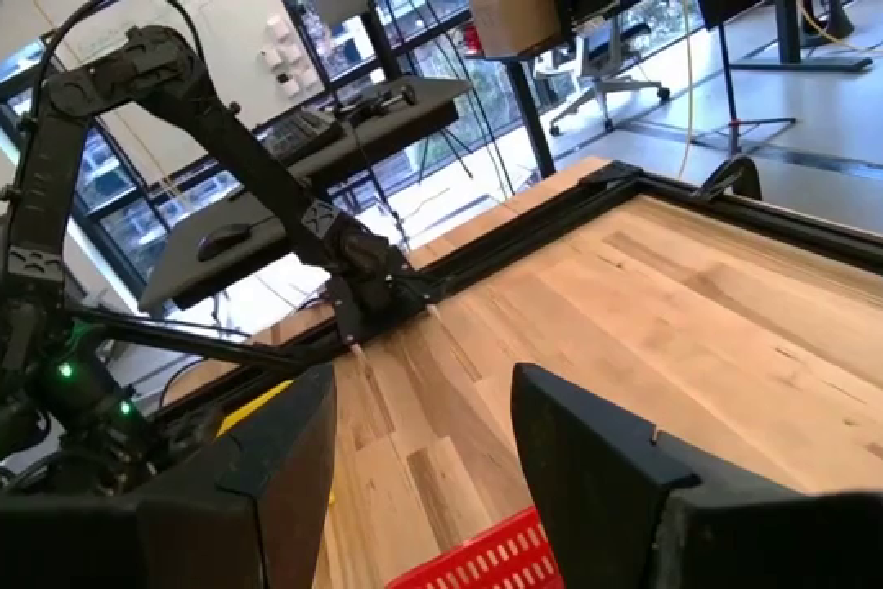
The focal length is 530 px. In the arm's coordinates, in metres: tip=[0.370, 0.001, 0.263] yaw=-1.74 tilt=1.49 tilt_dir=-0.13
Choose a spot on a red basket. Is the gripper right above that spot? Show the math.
Red basket: pixel (504, 562)
Going straight down, the gripper lands: below the picture
Gap right in the picture: about -0.039 m
Gap up in the picture: about 0.130 m
Picture right, in the arm's axes = (cos(yaw), sin(yaw)) = (cos(-1.74), sin(-1.74)) = (-0.168, -0.986)
Picture up, in the arm's axes = (-sin(yaw), cos(yaw)) = (0.986, -0.168)
Move = gap right * picture right + gap up * picture up = -0.039 * (-0.168, -0.986) + 0.130 * (0.986, -0.168) = (0.135, 0.017) m
New position = tip + move = (0.370, 0.001) + (0.135, 0.017) = (0.505, 0.018) m
Length of the move = sqrt(0.135^2 + 0.017^2) = 0.136 m
Lined up (within 0.02 m)? 0.136 >= 0.02, so no
